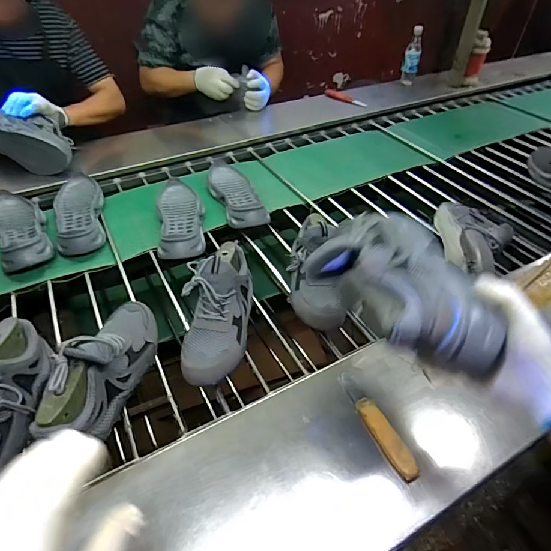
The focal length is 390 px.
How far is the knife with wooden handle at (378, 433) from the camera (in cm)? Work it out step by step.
Opposite edges: (342, 373), (415, 479)
True span across the line of sight ≈ 18.0 cm
Span in pixels = sqrt((415 - 342)^2 + (479 - 373)^2) = 129 px
Distance from the camera = focal length * true span / span in pixels = 390 * 18.0 / 129 = 54.4 cm
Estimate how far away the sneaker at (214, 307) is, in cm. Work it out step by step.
Opposite edges: (222, 244), (220, 381)
True span across the line of sight ≈ 23.1 cm
Span in pixels = sqrt((222 - 220)^2 + (381 - 244)^2) = 137 px
Distance from the camera = focal length * true span / span in pixels = 390 * 23.1 / 137 = 65.8 cm
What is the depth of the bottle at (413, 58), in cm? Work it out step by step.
Opposite edges: (419, 24), (405, 85)
True span across the line of sight ≈ 24.9 cm
Span in pixels = sqrt((419 - 405)^2 + (85 - 24)^2) = 63 px
Distance from the camera = focal length * true span / span in pixels = 390 * 24.9 / 63 = 154.1 cm
